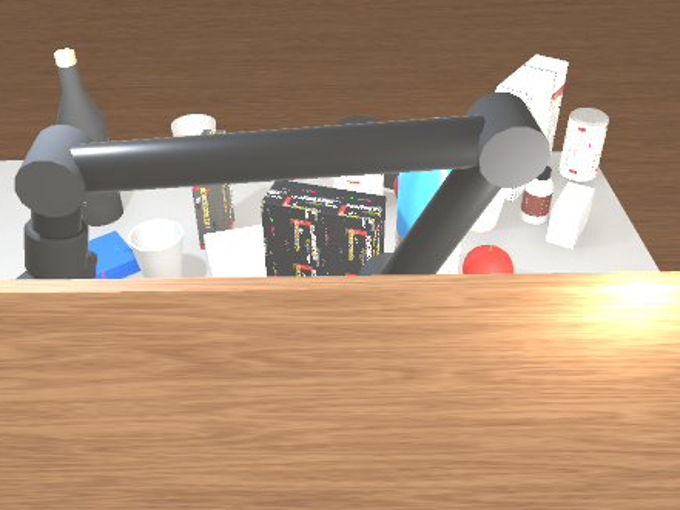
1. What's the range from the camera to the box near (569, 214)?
About 1175 millimeters
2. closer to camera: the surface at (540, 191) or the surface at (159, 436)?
The surface at (159, 436)
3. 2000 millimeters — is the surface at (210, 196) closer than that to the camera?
Yes
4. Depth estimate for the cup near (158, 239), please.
About 1146 millimeters
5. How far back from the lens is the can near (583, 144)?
About 1312 millimeters
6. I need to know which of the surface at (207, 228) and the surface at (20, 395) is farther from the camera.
The surface at (207, 228)
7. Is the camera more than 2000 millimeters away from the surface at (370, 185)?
No
